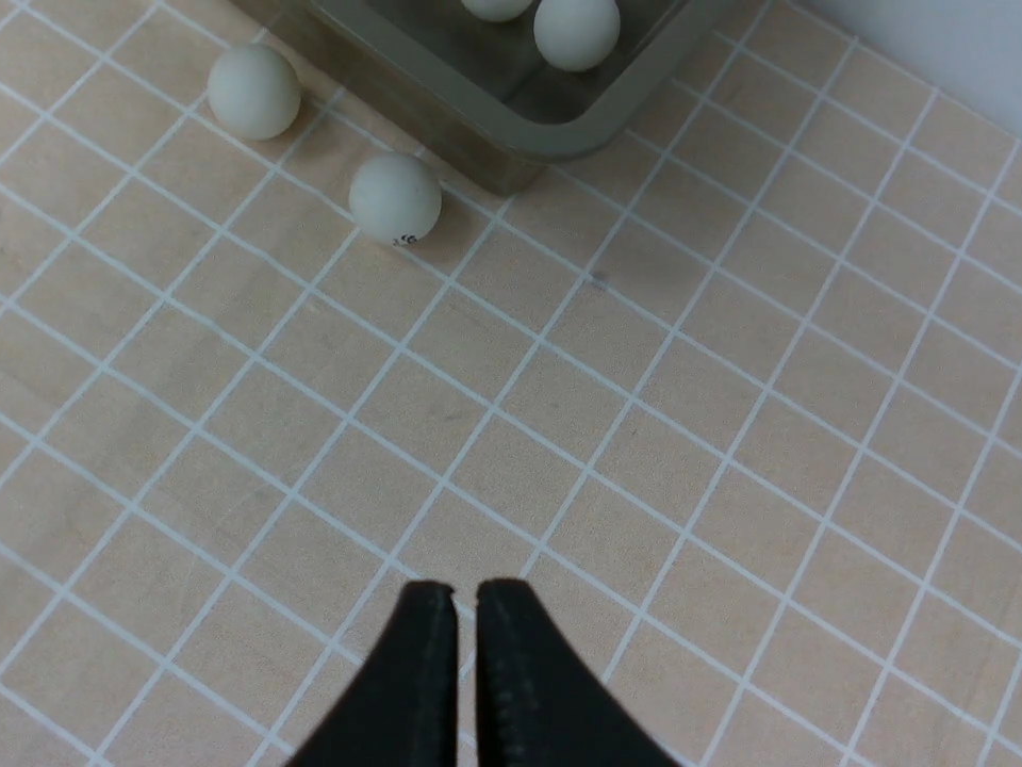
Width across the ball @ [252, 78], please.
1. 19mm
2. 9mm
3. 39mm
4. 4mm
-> 3
